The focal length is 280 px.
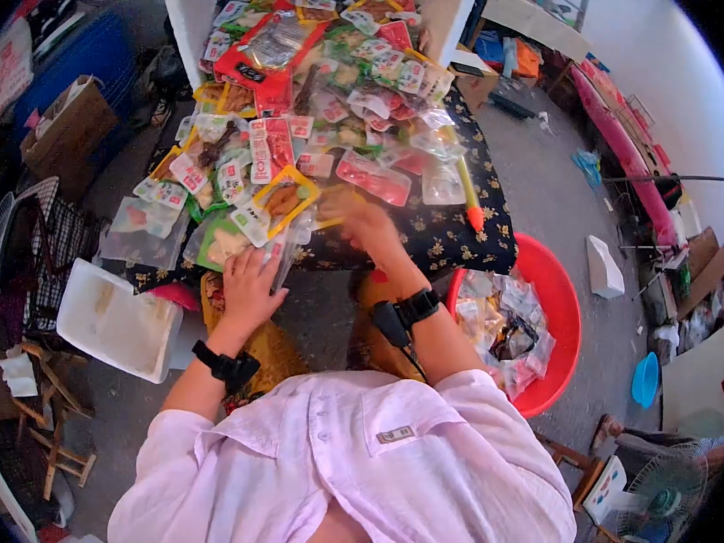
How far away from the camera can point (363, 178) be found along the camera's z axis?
486 mm

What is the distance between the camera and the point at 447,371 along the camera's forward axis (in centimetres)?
36.1

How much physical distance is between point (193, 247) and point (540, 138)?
2090 millimetres

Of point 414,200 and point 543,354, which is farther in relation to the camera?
point 543,354

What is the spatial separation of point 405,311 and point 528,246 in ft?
2.963

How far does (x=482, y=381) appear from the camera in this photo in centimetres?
31.4

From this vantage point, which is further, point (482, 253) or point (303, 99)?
point (482, 253)

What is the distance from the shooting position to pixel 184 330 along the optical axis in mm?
623

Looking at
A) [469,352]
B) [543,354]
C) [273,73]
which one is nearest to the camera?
[469,352]

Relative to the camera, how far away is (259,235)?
16.45 inches

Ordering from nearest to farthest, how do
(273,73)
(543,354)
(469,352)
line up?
(469,352)
(273,73)
(543,354)

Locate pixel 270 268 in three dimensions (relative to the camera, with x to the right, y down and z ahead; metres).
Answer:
(-0.140, -0.005, 0.413)

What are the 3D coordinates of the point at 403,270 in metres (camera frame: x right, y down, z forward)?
(0.057, -0.002, 0.376)

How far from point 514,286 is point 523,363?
0.290m

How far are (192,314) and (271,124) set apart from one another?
21.36 inches

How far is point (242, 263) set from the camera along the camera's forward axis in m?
0.396

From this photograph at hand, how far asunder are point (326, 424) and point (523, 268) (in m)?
1.066

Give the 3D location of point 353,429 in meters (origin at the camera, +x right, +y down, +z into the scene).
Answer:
(-0.007, 0.158, 0.246)

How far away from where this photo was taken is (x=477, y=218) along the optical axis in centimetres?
49.9

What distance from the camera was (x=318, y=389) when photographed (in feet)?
1.199

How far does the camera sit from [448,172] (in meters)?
0.510

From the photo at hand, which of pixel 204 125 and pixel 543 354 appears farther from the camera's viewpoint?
pixel 543 354

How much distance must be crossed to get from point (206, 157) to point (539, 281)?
1179 millimetres
